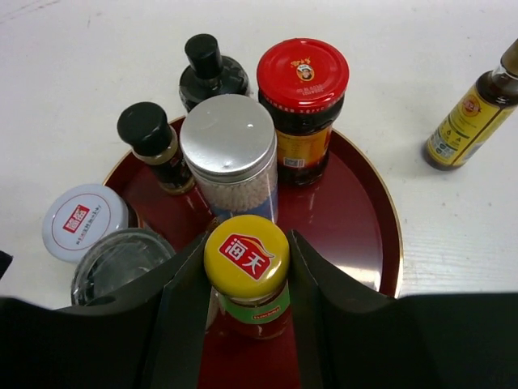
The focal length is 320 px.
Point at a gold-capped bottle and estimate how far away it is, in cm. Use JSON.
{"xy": [490, 101], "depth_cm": 24.8}
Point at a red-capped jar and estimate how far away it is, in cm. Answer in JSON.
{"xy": [303, 73], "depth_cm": 22.4}
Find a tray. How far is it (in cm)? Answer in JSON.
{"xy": [344, 214], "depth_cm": 32.2}
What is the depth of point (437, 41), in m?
0.412
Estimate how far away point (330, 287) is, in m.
0.081
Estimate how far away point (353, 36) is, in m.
0.425
